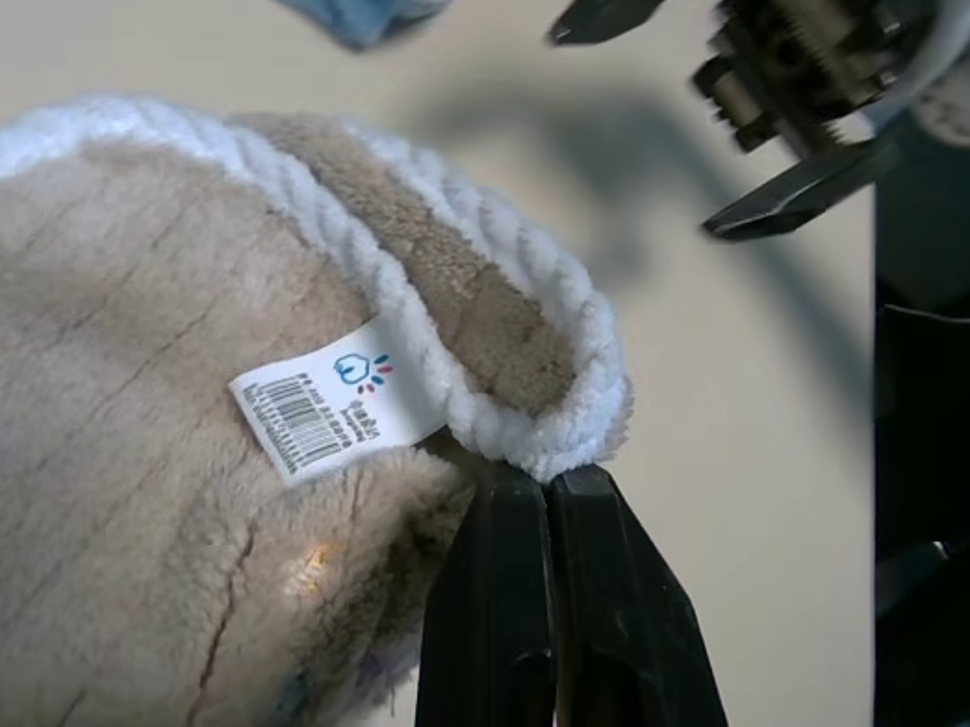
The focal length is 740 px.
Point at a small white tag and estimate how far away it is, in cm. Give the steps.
Position in the image: (318, 403)
Edge pixels: (258, 438), (416, 371)
Size in pixels = √((416 - 258)² + (438 - 371)²) = 172 px
Actual size ≈ 3.1 cm
Depth = focal length × actual size / size in pixels = 740 × 3.1 / 172 = 13.3 cm
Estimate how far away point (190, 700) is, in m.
0.112
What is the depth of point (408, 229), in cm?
14.3
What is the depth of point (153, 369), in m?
0.133
